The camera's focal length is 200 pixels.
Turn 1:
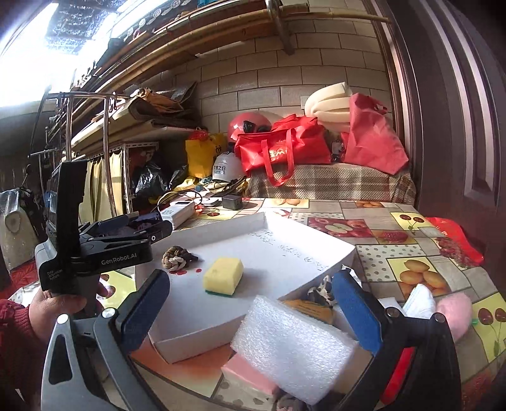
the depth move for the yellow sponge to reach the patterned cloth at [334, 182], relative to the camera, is farther
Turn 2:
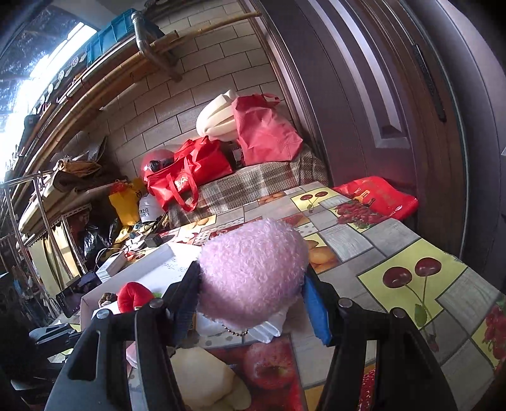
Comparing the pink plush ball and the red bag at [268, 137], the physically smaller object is the pink plush ball.
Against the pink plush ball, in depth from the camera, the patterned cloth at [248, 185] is farther.
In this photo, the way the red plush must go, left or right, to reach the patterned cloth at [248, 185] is right.
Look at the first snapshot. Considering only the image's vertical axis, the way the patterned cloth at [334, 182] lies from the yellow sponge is up.
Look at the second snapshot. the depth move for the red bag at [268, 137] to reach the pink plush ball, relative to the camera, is closer
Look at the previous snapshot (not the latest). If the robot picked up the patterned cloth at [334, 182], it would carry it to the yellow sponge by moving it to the left in the frame.
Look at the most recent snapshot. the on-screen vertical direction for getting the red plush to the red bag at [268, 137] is up
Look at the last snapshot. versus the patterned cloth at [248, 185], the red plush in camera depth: closer
